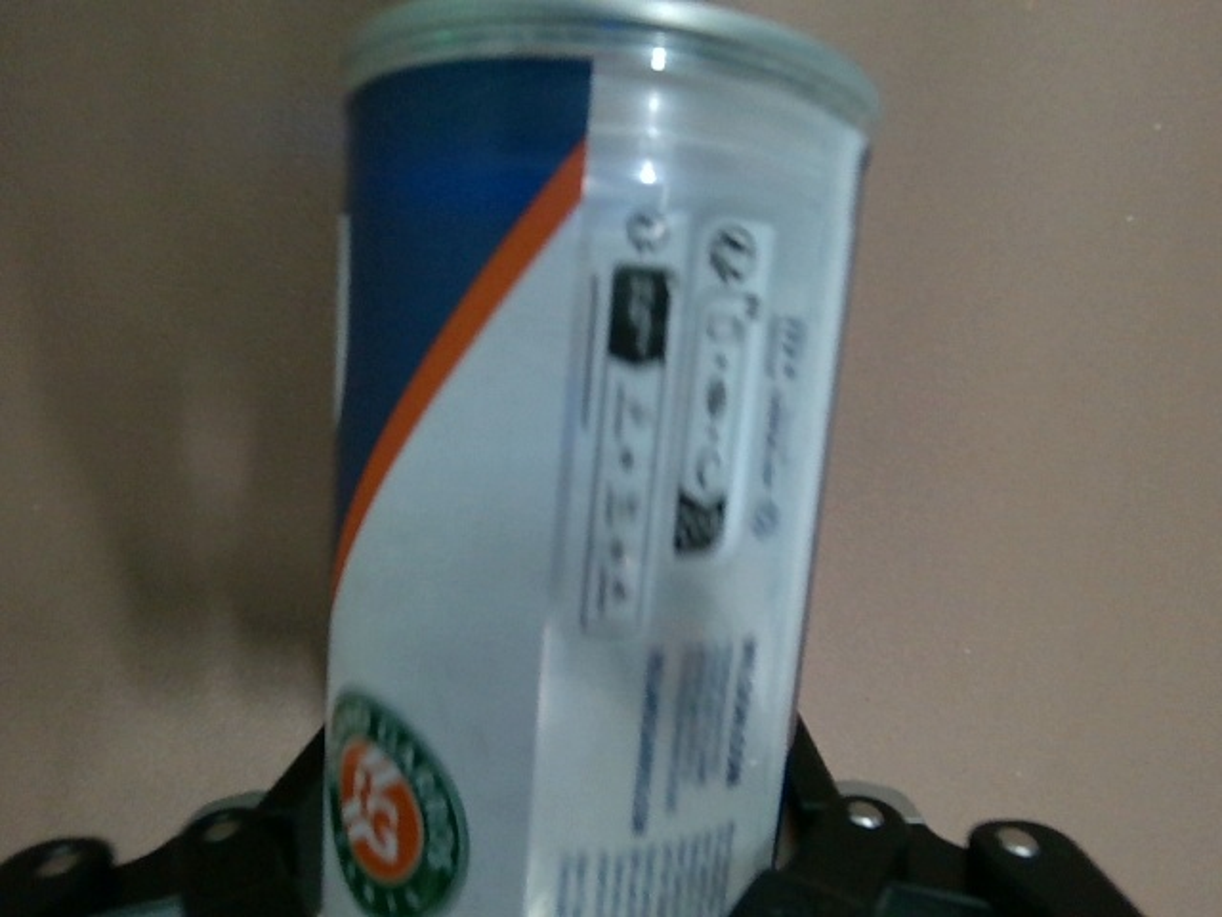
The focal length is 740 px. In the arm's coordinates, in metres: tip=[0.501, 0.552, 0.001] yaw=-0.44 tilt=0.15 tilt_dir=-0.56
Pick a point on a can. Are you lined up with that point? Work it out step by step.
Can: at (596, 224)
Spot straight below the gripper: (566, 727)
Gap right in the image ≈ -0.002 m
Gap up in the image ≈ 0.095 m
Image right, in the arm's axes = (cos(yaw), sin(yaw)) = (cos(-0.44), sin(-0.44)) = (0.905, -0.426)
Image up, in the arm's axes = (-sin(yaw), cos(yaw)) = (0.426, 0.905)
Move = gap right · image right + gap up · image up = -0.002 · (0.905, -0.426) + 0.095 · (0.426, 0.905) = (0.039, 0.087) m
New position = tip + move = (0.501, 0.552) + (0.039, 0.087) = (0.540, 0.639) m
Length of the move = √(0.039² + 0.087²) = 0.095 m
Lined up (within 0.02 m)? 0.095 ≥ 0.02, so no
